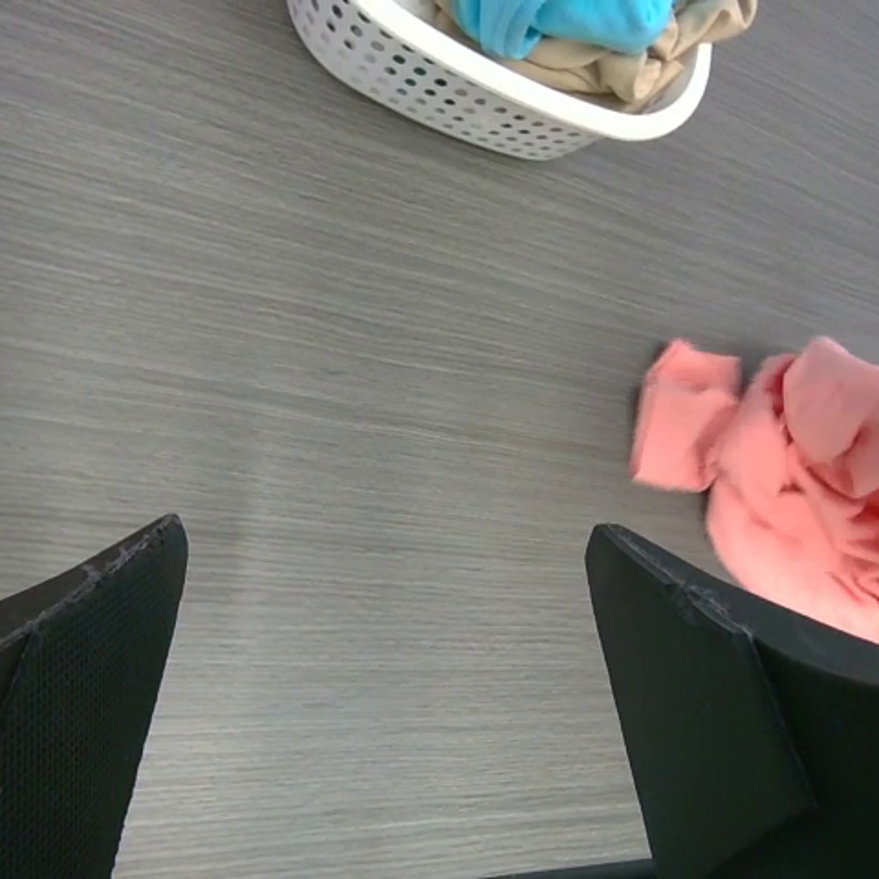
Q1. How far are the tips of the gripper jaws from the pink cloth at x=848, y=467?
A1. ~397mm

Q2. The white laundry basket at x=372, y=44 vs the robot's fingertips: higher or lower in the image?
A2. higher

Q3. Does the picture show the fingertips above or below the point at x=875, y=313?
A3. below

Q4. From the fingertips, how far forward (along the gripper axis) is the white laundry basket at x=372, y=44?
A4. ~270mm

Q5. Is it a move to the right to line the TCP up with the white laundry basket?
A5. no

